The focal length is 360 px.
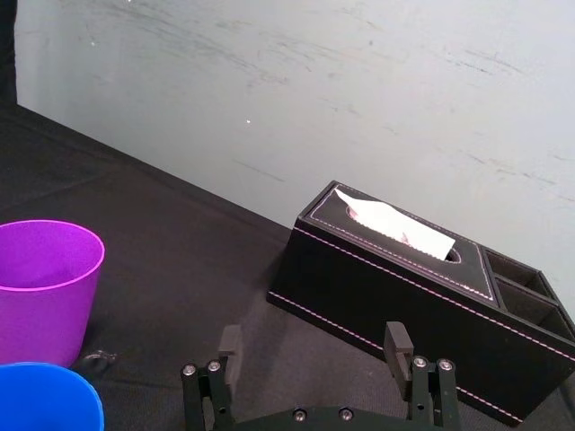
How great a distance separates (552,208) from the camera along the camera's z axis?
59.9 centimetres

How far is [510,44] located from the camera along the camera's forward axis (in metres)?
0.541

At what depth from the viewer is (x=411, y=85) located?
602 millimetres

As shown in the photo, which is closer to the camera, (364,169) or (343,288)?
(343,288)

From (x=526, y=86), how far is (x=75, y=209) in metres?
0.656

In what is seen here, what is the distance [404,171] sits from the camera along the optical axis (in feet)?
2.149

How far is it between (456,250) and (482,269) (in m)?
0.028

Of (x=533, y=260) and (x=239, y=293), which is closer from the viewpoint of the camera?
(x=239, y=293)

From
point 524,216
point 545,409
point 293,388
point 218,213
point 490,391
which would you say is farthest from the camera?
point 524,216

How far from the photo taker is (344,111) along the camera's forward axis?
0.652 metres

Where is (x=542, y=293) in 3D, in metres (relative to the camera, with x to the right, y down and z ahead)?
(0.241, 0.069, 0.336)

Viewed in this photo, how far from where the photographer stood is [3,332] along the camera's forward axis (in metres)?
0.183

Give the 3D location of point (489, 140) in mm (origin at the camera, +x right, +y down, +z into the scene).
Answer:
(335, -136, 593)

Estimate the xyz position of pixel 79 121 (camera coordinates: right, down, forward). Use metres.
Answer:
(-0.520, -0.245, 0.863)

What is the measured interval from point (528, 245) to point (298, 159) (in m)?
0.453

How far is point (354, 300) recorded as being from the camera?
30.6 cm

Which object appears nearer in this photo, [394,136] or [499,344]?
[499,344]

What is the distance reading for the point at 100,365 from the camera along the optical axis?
0.233 meters

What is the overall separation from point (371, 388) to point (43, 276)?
25.7 cm

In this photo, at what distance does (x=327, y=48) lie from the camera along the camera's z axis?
2.048 feet

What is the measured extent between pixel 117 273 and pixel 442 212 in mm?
562

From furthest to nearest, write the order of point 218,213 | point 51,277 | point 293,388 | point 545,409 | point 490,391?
point 218,213 → point 545,409 → point 490,391 → point 293,388 → point 51,277

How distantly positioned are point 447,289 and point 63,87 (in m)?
0.955
